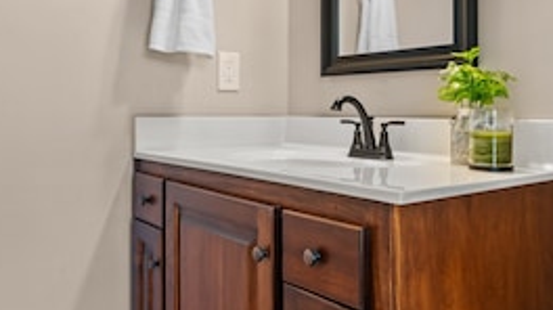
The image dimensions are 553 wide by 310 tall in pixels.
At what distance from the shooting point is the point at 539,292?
3.71 feet

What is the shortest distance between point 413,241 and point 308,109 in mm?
1099

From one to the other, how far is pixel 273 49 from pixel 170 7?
451 millimetres

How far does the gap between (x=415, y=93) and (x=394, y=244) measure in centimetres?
77

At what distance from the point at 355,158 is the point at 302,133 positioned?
0.42 metres

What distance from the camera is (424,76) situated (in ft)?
4.96

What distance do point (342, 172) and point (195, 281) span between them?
1.60ft

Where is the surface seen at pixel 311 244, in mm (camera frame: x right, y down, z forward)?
(67, 158, 1017)

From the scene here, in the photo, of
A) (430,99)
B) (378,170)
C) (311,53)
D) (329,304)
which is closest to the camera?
(329,304)

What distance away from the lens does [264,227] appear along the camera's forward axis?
44.4 inches

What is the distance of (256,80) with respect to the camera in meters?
1.97

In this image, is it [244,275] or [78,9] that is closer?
[244,275]

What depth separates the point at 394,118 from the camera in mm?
1585

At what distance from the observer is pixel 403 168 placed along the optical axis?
1.25 meters

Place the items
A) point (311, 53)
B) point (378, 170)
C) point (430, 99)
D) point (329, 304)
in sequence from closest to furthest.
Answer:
point (329, 304) → point (378, 170) → point (430, 99) → point (311, 53)

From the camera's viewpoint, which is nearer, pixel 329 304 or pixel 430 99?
pixel 329 304

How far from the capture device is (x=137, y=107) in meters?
1.73

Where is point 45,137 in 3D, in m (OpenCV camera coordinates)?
(-0.63, -0.06, 1.59)

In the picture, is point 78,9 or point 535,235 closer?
point 535,235

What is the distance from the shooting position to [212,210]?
131cm

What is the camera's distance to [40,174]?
1.59 m

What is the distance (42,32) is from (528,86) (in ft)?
4.24

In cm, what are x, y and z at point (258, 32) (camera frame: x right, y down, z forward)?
(-6, -44, 196)
